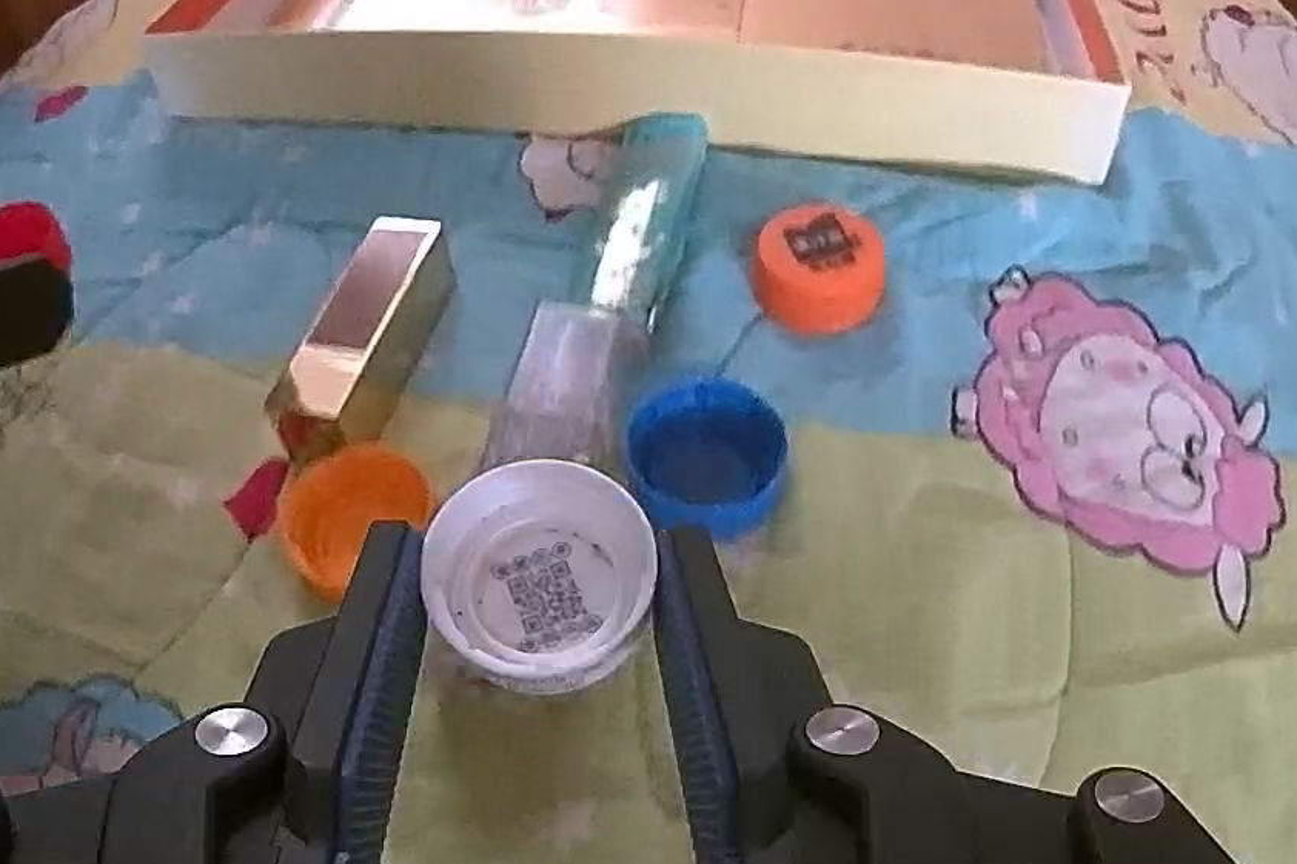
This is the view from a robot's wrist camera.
Input: What's the gold box located at (345,378)'s width?
Output: 2.4 centimetres.
Input: How far does the gold box located at (345,378) lie from the point of view of this shot?
Output: 19.1 centimetres.
Input: How far does the camera sit from the pastel cartoon cloth located at (1159,475)?
Output: 16.5 centimetres.
